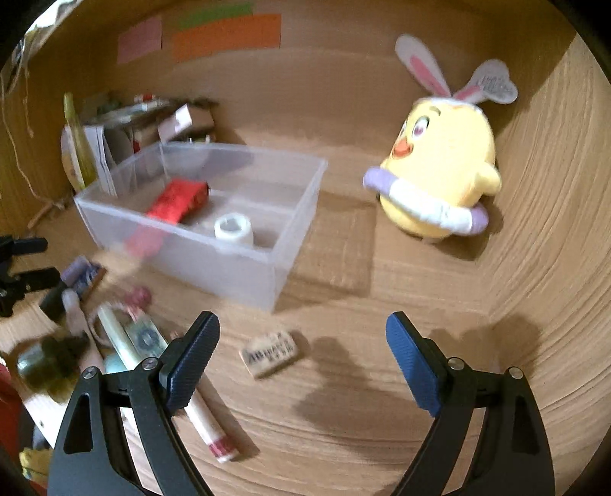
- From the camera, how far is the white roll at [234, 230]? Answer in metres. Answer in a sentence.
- Along the camera's viewing axis, the white roll at [234, 230] is 0.229 m out.
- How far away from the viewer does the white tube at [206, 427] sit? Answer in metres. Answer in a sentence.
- Seen from the camera, the white tube at [206, 427] lies at a depth of 0.109 m.
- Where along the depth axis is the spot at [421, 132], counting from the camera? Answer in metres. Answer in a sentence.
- The spot at [421, 132] appears at a camera distance of 0.200 m.
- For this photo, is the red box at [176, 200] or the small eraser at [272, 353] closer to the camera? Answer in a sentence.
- Comparing how far the red box at [176, 200] and the small eraser at [272, 353] are from the camera, the nearer is the small eraser.
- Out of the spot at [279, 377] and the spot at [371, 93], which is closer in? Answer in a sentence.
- Of the spot at [279, 377] and the spot at [371, 93], the camera is closer to the spot at [279, 377].
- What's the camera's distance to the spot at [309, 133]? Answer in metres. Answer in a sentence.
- The estimated depth of the spot at [309, 133] from the camera is 0.344 m.
